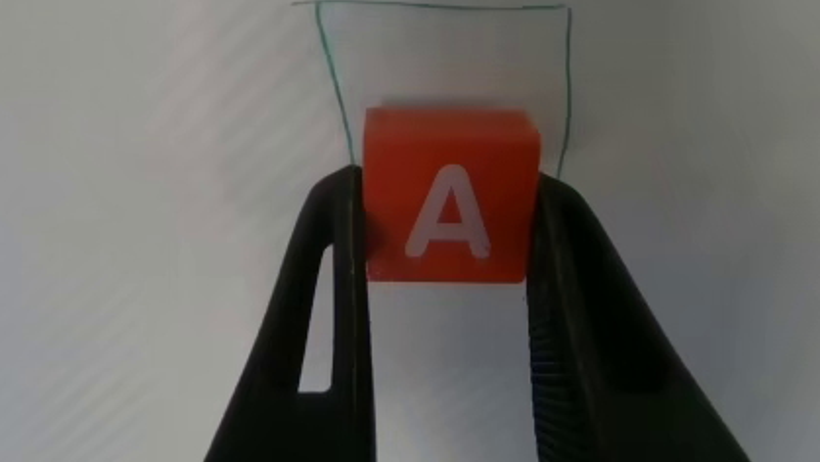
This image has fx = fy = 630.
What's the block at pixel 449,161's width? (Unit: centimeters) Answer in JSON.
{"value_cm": 2.9}
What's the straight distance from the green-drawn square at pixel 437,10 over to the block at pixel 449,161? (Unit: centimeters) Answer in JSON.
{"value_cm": 3.3}
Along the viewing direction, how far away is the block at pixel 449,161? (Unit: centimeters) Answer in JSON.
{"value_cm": 10.5}
